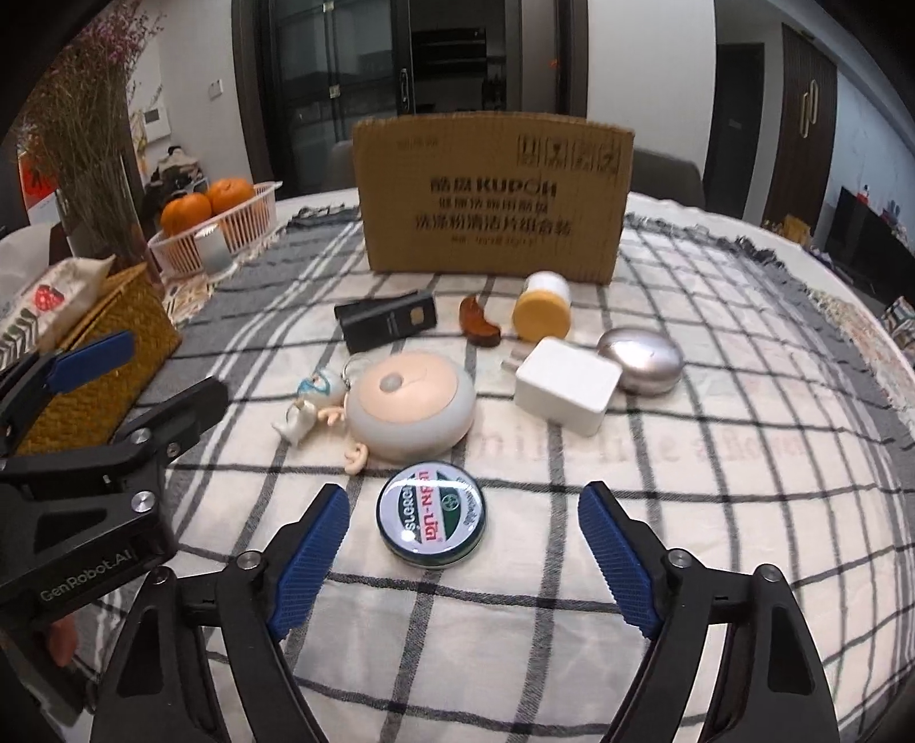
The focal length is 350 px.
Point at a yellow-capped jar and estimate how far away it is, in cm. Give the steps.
Location: (542, 307)
Opposite edges: (513, 307), (570, 306)
Size in pixels = √((570 - 513)² + (307 - 306)²) = 57 px
Real size ≈ 3.8 cm
Depth = focal length × real size / size in pixels = 350 × 3.8 / 57 = 23.3 cm
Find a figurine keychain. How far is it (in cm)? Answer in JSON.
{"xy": [311, 400], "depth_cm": 18.9}
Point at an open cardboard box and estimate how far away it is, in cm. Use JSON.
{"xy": [494, 194], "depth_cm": 25.1}
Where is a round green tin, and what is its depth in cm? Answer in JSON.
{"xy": [432, 514], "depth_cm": 14.2}
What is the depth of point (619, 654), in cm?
10.8
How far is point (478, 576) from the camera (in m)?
0.14
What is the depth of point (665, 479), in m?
0.17
